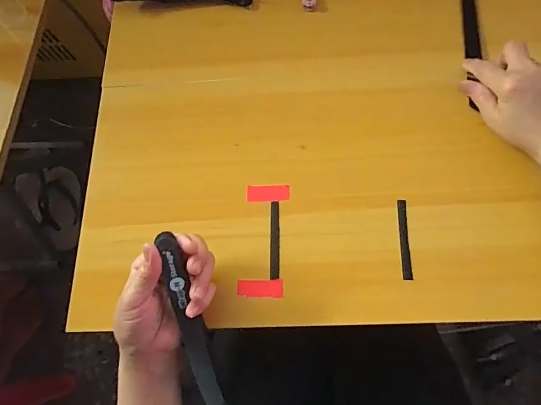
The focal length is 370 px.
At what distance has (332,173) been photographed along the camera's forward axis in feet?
1.397

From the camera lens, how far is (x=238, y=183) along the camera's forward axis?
0.432 metres

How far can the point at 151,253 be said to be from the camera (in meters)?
0.330

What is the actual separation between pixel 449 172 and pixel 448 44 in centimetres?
17.3

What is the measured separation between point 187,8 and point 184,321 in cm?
41.5

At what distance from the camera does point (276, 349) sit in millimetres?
550

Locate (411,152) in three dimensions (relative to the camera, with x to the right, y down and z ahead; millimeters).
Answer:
(160, -58, 414)

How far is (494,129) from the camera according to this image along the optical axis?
404 mm

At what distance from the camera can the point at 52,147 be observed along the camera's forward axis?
1.101m

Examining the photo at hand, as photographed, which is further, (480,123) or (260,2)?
(260,2)

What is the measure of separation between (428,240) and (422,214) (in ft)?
0.094

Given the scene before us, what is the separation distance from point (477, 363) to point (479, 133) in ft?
2.128

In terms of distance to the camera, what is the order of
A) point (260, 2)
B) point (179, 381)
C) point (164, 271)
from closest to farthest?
point (164, 271)
point (179, 381)
point (260, 2)

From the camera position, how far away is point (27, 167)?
1.023 metres

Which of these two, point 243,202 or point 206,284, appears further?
point 243,202

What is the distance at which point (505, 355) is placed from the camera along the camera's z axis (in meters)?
0.825

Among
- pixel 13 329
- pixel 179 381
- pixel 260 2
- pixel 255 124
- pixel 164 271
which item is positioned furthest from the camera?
pixel 13 329

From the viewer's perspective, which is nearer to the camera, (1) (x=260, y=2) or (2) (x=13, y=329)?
(1) (x=260, y=2)

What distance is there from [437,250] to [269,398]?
298 millimetres

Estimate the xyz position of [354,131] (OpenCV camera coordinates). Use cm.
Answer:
(9.9, -8.6, 42.9)

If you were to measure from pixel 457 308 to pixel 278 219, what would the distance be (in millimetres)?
202

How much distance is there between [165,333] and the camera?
0.367 metres

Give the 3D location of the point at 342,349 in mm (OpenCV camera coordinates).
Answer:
(103, 205, 547)
